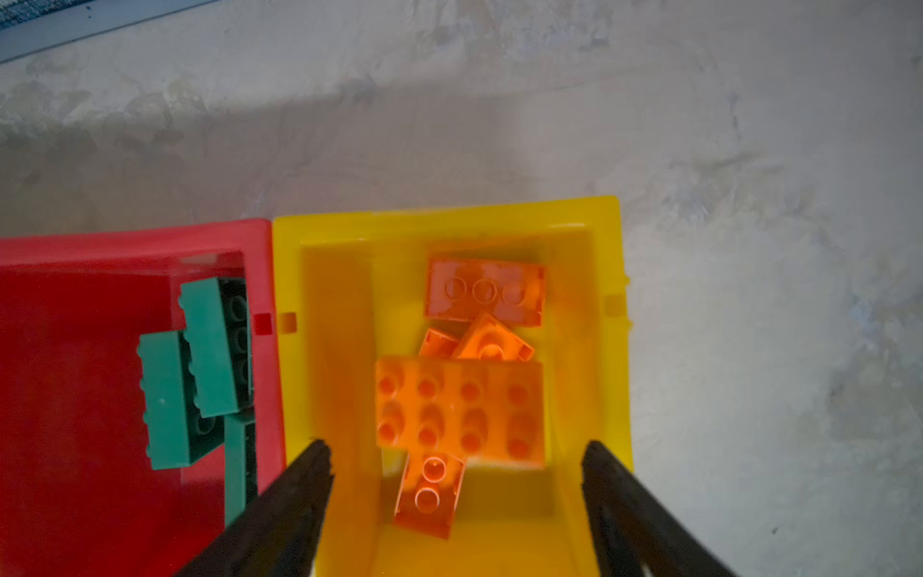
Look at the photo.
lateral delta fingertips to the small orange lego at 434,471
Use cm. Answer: 1.0 centimetres to the left
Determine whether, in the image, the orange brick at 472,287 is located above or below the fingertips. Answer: above
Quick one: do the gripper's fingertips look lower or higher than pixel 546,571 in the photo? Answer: higher
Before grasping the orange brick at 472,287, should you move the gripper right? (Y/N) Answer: Y
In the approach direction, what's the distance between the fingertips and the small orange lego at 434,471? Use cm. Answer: 5.3 centimetres
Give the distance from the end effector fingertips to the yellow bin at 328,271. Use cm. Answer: 8.3 centimetres
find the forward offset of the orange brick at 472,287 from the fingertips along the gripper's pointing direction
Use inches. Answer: 3.5 inches
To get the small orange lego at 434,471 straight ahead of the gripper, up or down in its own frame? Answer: down
